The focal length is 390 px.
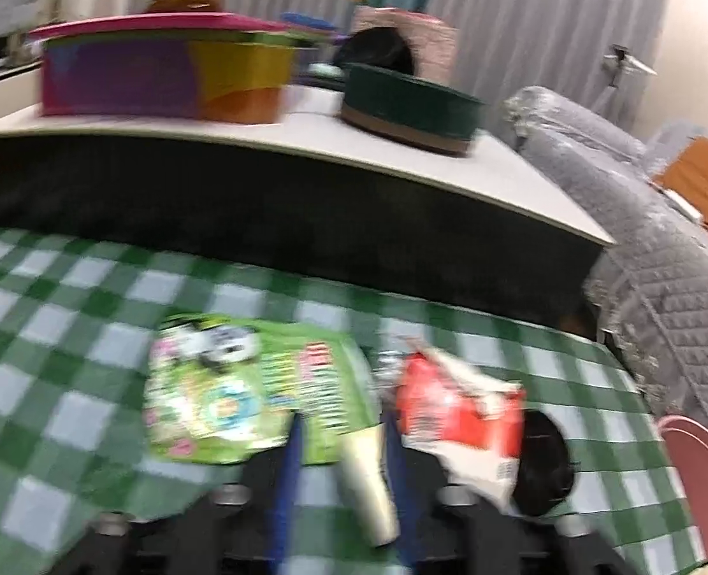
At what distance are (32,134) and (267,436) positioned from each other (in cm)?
30.4

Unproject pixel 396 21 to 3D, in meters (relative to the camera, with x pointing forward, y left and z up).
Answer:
(0.649, -0.085, 0.532)

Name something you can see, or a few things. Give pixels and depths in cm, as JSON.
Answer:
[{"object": "green snack wrapper", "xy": [243, 391], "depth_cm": 19.0}, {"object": "dark green round tin", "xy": [408, 105], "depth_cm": 30.7}]

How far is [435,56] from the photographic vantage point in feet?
2.26

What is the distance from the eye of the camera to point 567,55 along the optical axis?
66.18 inches

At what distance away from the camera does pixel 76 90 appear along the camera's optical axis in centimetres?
23.9

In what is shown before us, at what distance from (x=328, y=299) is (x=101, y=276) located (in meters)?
0.17

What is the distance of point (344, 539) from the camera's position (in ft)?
0.48

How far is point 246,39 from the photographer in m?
0.23

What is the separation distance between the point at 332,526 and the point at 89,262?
9.99 inches

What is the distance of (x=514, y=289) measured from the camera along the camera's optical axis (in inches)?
12.19

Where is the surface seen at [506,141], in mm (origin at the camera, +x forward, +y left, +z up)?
(2003, -863, 844)

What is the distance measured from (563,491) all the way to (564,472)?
0.01 meters

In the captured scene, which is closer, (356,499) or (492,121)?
(356,499)

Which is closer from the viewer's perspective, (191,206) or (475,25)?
(191,206)

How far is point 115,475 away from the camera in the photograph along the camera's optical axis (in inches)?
5.54

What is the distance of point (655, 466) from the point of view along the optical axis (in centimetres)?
21.5

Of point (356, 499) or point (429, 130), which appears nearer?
point (356, 499)
